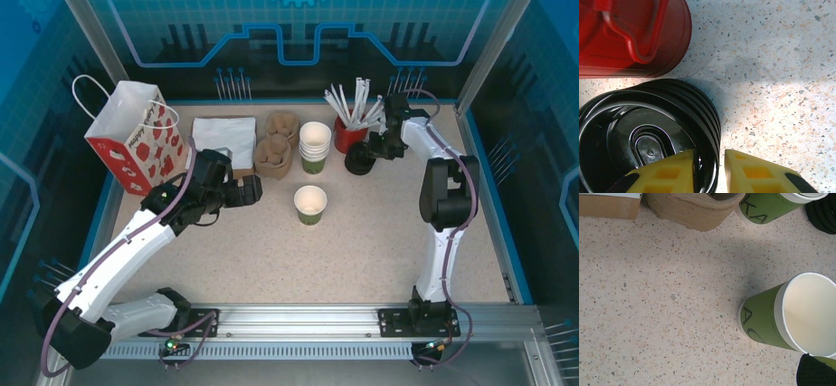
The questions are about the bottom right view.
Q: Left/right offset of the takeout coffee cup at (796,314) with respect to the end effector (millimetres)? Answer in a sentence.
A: Centering the tool tip on the takeout coffee cup at (796,314) calls for a sideways translation of 149 millimetres right.
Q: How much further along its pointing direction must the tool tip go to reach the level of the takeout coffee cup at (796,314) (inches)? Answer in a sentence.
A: The approach depth from the fingertips to the takeout coffee cup at (796,314) is about 7.6 inches.
